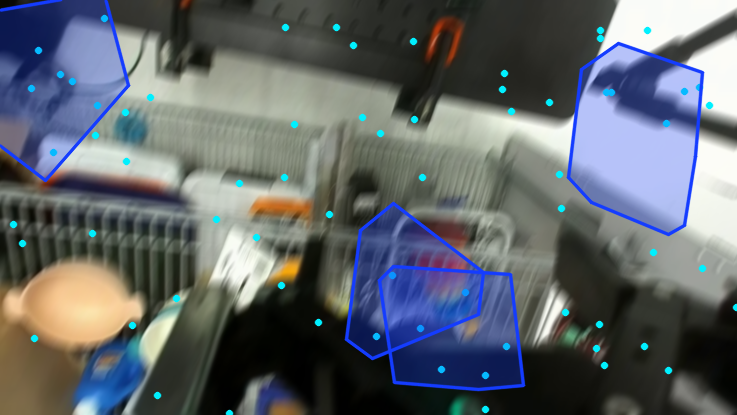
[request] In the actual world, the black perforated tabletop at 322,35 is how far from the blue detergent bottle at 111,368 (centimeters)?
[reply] 50.9 cm.
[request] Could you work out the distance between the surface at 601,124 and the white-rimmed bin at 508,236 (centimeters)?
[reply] 45.3 cm.
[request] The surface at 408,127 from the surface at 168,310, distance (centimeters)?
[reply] 86.0 cm.
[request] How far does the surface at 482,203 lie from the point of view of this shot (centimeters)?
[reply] 125.0 cm.
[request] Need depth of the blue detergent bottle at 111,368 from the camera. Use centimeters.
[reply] 56.6 cm.
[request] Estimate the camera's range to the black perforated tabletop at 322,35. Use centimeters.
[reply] 43.2 cm.
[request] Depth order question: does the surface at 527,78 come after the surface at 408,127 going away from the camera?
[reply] No.
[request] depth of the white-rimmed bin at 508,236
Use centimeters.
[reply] 108.2 cm.
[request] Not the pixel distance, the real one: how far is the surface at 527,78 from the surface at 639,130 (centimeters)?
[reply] 98.7 cm.
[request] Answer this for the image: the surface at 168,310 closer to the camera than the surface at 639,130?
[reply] Yes.
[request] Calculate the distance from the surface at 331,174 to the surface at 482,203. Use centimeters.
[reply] 45.7 cm.
